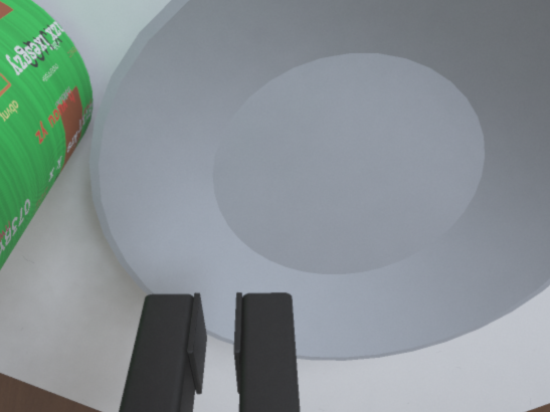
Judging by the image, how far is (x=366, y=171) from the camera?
0.18m

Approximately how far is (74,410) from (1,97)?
0.27 meters

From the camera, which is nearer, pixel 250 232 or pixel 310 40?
pixel 310 40

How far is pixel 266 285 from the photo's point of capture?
21.1 cm

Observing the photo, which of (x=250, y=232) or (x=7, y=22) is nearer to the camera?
(x=7, y=22)

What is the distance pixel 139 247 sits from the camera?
0.18 meters

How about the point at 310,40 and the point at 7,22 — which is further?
the point at 310,40

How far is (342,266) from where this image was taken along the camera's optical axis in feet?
0.69

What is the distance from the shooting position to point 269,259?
206 mm

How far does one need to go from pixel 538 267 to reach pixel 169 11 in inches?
6.63

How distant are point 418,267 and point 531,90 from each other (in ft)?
0.29

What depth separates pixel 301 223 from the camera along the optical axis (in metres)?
0.19

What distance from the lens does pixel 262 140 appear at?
0.547 feet

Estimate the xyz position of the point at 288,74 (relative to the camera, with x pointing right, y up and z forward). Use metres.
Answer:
(0.004, 0.044, 0.151)

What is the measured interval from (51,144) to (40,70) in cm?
2.0

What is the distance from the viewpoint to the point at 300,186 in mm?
180

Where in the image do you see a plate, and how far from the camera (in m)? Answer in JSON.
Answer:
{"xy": [368, 149], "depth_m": 0.170}

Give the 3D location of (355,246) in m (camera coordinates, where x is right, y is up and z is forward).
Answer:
(0.036, -0.018, 0.201)
